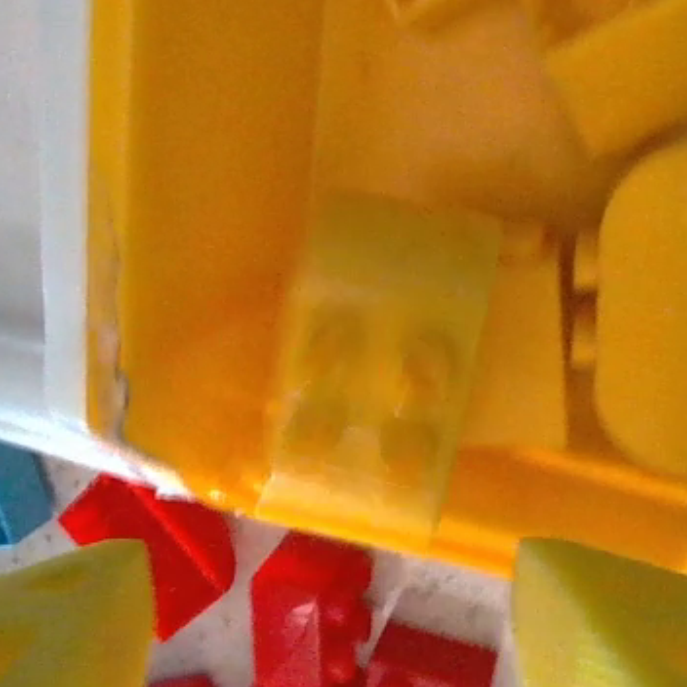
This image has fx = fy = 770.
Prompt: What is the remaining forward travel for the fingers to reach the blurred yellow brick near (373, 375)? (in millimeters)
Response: 51 millimeters

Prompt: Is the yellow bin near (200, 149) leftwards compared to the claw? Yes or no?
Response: Yes

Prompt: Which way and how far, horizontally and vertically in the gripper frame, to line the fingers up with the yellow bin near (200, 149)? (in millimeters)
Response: Left 24 millimeters, up 33 millimeters

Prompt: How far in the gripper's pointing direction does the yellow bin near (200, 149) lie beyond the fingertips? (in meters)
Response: 0.072 meters

